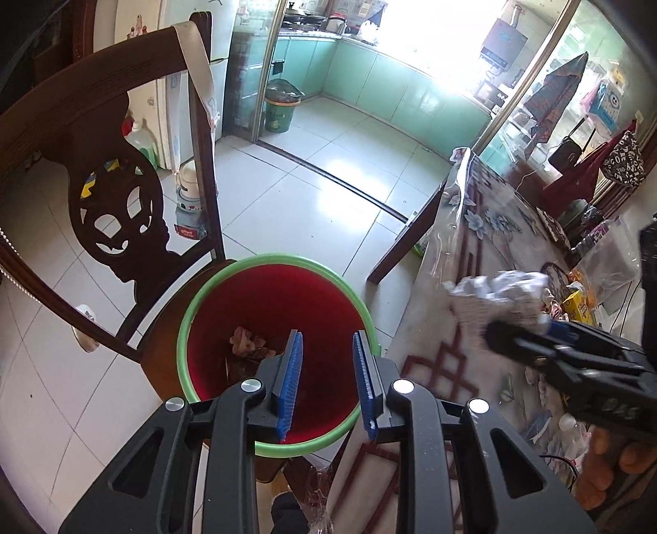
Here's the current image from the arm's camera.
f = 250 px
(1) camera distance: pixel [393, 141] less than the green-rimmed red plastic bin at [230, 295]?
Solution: no
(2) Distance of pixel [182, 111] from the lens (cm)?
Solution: 96 cm
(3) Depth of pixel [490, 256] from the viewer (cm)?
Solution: 36 cm
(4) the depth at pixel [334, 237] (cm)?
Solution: 127 cm
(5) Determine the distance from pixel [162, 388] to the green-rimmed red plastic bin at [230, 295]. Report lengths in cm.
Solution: 30 cm
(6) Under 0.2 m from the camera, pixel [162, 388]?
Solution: no
